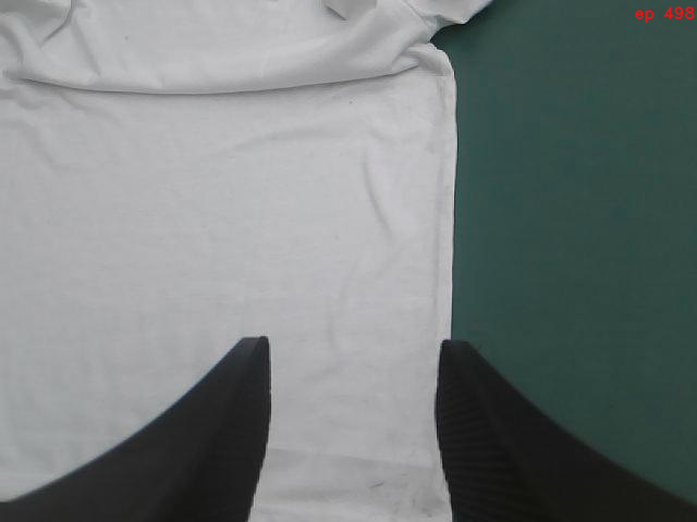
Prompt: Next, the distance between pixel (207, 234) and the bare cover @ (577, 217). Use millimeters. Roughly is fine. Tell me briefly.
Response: Pixel (207, 234) and the bare cover @ (577, 217) sit about 286 millimetres from each other.

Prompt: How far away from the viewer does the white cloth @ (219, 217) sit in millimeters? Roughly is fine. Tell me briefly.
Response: In camera coordinates, the white cloth @ (219, 217) has a depth of 446 millimetres.

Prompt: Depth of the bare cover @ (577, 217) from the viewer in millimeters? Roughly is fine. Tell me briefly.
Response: The distance from the camera to the bare cover @ (577, 217) is 388 millimetres.

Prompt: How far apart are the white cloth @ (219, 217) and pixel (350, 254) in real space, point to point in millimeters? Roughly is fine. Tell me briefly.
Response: The vector from the white cloth @ (219, 217) to pixel (350, 254) has a length of 117 millimetres.

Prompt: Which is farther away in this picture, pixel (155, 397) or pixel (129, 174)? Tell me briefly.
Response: Of pixel (155, 397) and pixel (129, 174), the camera is farther from pixel (129, 174).

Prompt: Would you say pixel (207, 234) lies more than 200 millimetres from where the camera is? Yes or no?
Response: yes

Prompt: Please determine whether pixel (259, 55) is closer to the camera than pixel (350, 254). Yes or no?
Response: no

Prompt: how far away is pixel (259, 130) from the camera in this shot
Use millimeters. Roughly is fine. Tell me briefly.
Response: From the lens, pixel (259, 130) is about 467 millimetres away.

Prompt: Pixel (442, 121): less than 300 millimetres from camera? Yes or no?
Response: no

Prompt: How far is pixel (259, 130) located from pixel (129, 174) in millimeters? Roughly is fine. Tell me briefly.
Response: The actual distance between pixel (259, 130) and pixel (129, 174) is close to 124 millimetres.

